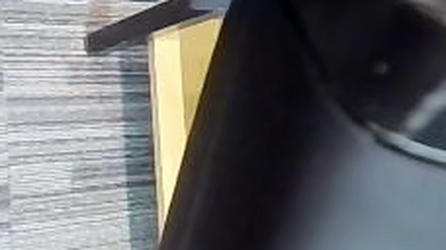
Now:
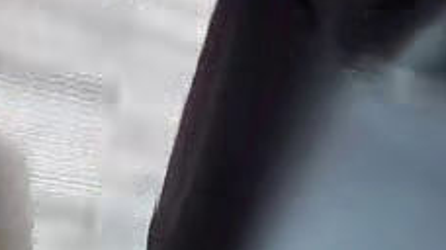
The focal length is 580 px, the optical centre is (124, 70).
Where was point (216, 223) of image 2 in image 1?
on the gripper
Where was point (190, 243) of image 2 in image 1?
on the gripper
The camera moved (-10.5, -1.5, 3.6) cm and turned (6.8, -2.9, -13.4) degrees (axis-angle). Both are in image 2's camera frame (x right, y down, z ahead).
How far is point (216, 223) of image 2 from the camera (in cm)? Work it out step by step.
In image 1: it moves with the camera, so can't triangulate
Depth ≈ 4.0 cm
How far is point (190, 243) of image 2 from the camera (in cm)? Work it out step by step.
In image 1: it moves with the camera, so can't triangulate
Depth ≈ 4.1 cm
